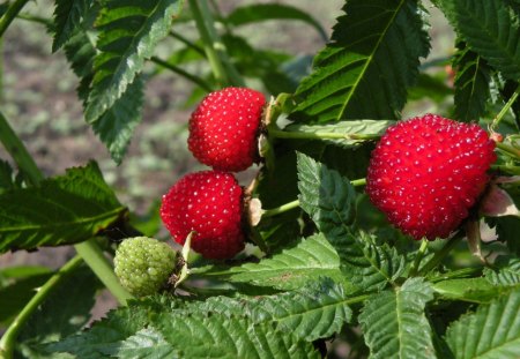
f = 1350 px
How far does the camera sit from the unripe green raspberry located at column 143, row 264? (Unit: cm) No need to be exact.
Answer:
That's 28 cm.
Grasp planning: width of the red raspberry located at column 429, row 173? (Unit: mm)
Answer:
My estimate is 25 mm.
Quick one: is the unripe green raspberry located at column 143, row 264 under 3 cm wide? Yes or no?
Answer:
yes
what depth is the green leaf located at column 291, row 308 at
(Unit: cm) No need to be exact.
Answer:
Depth: 25 cm.
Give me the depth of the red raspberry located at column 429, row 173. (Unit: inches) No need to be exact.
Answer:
Its depth is about 10 in.
